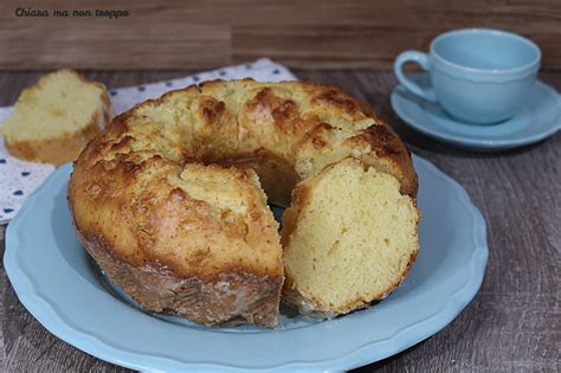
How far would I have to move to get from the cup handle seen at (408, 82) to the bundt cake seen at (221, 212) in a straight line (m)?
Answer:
about 0.354 m
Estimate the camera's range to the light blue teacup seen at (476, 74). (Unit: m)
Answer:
about 1.009 m
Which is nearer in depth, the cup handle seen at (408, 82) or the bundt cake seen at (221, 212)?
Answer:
the bundt cake
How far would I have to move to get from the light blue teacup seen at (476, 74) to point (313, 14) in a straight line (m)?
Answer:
about 0.226 m
